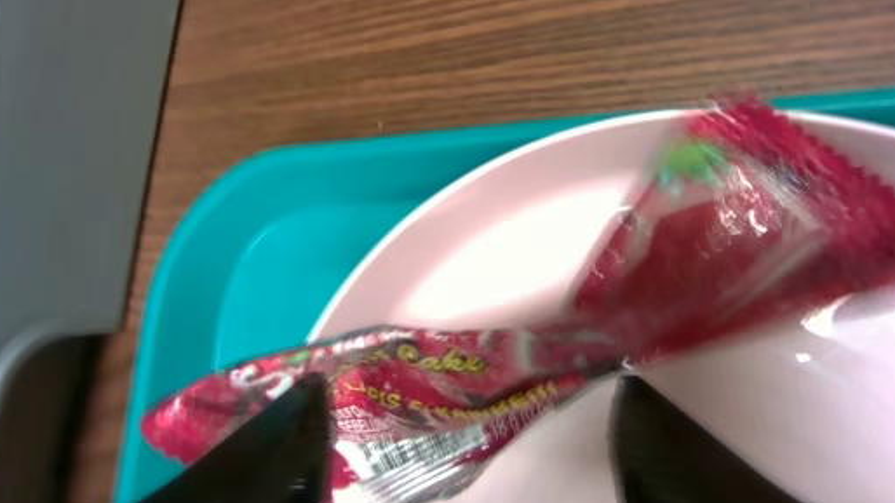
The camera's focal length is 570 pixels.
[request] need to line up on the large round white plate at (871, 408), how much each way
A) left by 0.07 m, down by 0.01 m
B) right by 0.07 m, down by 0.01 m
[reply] B
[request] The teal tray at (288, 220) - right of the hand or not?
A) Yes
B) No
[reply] B
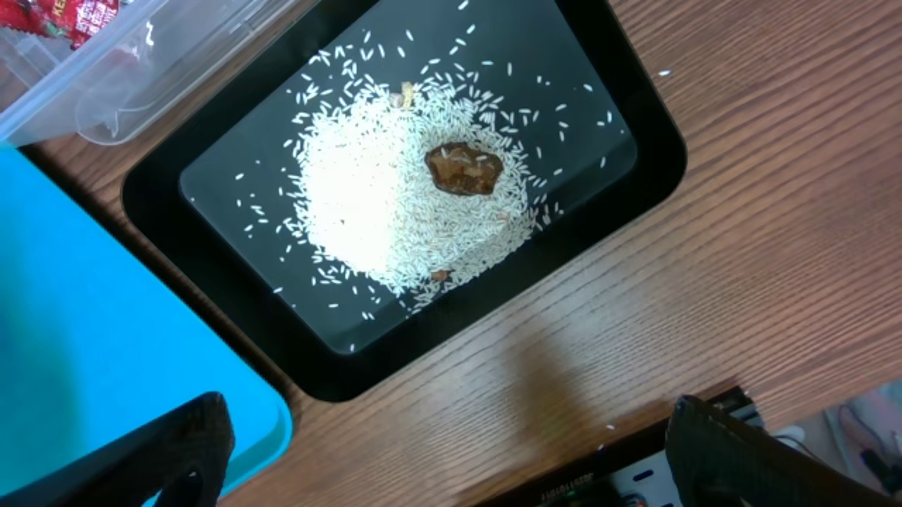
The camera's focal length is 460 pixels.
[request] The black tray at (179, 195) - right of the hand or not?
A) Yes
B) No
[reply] B
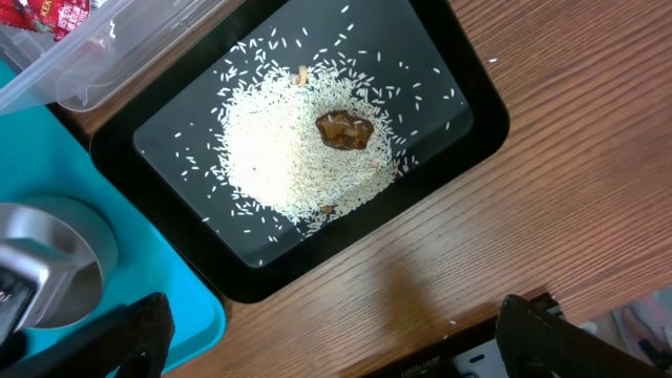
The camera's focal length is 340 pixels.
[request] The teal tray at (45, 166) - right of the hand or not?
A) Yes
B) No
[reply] B
